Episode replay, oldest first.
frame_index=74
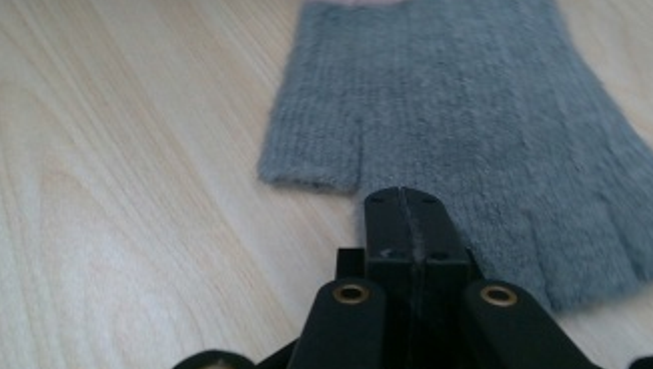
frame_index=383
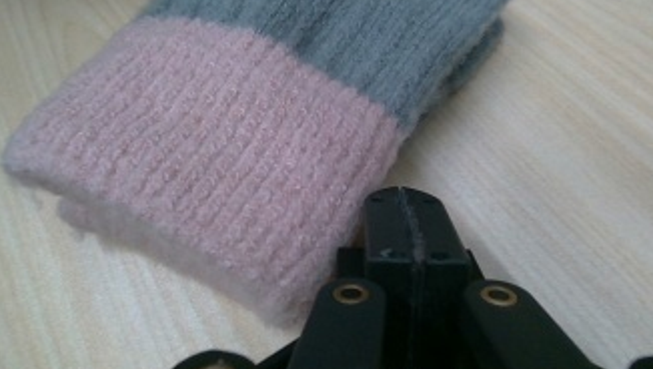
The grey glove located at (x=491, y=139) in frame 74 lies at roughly 10.9 centimetres from the camera.
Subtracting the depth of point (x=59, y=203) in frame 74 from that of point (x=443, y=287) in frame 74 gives -6.2 centimetres.
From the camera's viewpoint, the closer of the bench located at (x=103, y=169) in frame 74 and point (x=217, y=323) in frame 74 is point (x=217, y=323) in frame 74.
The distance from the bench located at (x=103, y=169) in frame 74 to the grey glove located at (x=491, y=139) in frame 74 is 11.4 centimetres.
